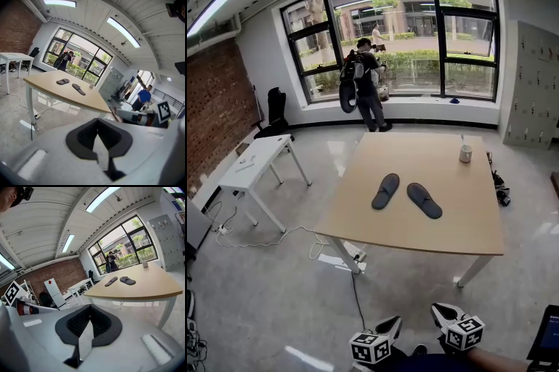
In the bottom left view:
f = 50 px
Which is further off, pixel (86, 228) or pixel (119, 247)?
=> pixel (119, 247)
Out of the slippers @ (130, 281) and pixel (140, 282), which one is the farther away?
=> slippers @ (130, 281)
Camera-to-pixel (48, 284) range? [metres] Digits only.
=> 2.11
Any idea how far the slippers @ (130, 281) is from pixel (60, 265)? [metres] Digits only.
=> 3.70
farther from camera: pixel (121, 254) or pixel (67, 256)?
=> pixel (67, 256)
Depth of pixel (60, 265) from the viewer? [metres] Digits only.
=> 3.14
